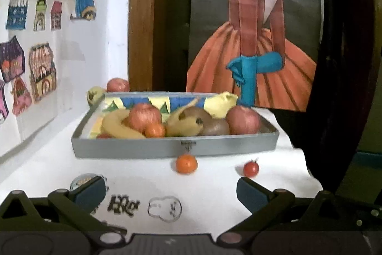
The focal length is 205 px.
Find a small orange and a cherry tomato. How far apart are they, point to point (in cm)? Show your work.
Small orange: pixel (186, 163), depth: about 28.3 cm
Cherry tomato: pixel (251, 168), depth: about 27.8 cm
Difference across the image: about 9.5 cm
Depth difference = 28.3 - 27.8 = 0.5 cm
Total distance = sqrt(difference across the image^2 + depth difference^2) = sqrt(9.5^2 + 0.5^2) = 9.5 cm
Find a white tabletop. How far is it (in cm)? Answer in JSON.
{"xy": [211, 194], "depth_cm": 25.3}
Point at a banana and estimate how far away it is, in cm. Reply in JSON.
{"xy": [118, 127], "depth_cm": 34.9}
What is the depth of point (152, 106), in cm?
37.7
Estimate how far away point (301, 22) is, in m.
0.661
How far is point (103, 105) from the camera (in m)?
0.498
